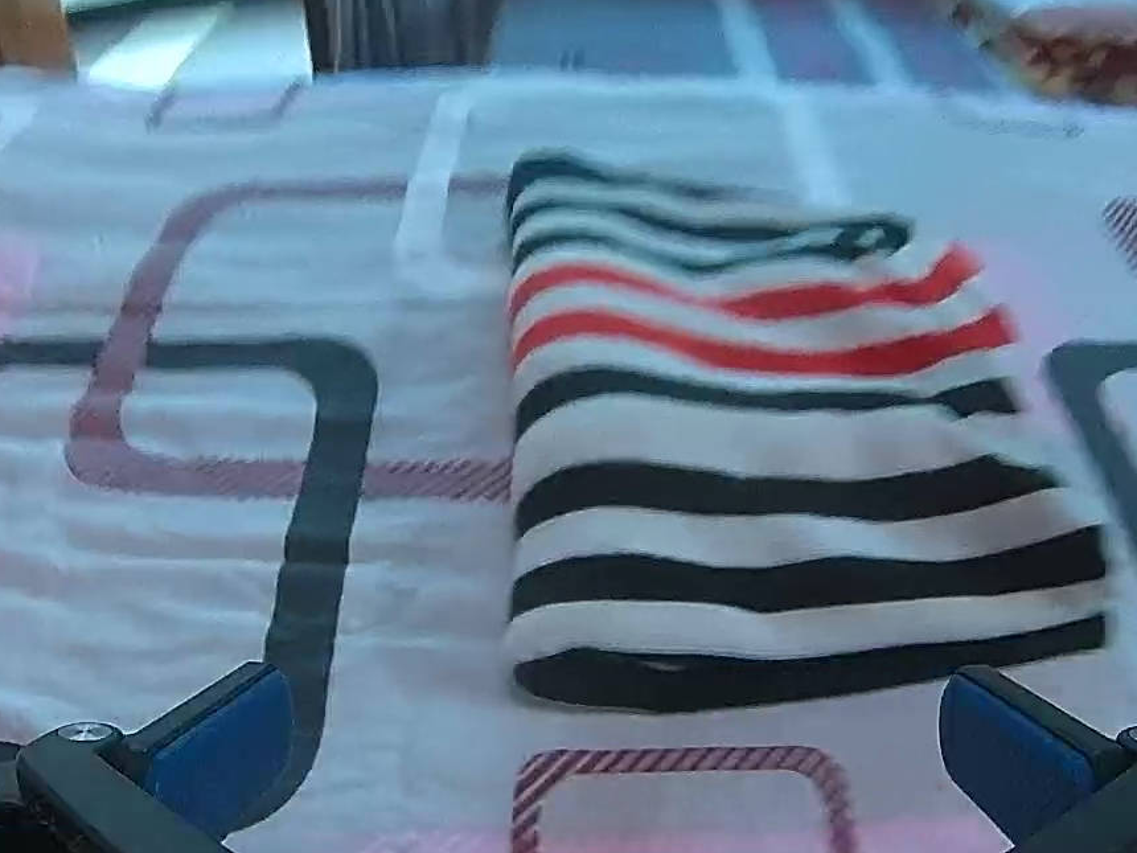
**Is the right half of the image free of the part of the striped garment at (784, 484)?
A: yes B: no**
B

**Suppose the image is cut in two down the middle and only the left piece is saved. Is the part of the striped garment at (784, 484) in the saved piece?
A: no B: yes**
A

